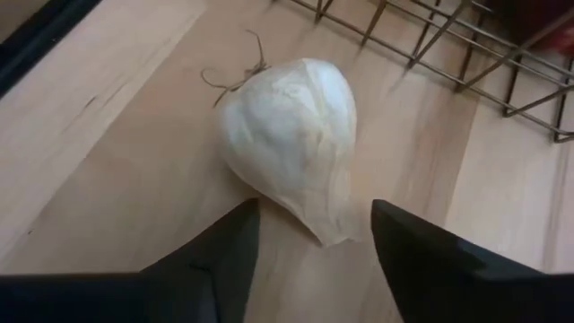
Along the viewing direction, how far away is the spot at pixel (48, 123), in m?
0.113 m
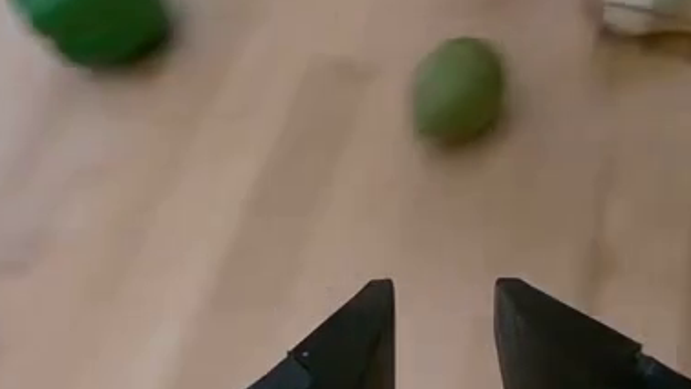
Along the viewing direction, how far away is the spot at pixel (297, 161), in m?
0.348 m
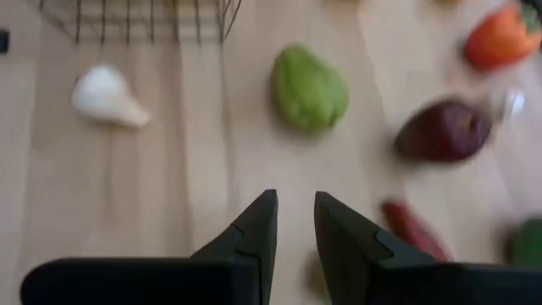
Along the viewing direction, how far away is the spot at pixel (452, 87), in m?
0.368 m
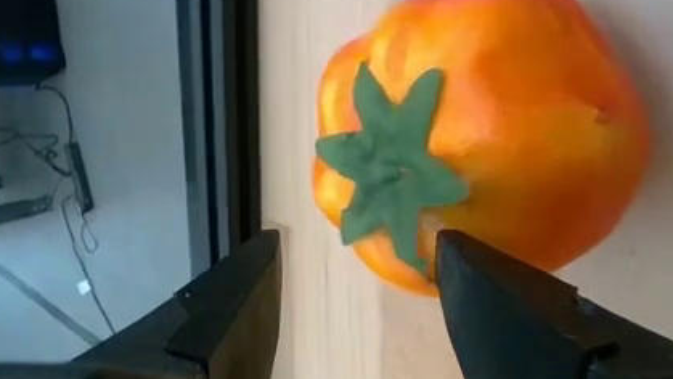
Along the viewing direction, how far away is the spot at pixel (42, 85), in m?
2.124 m
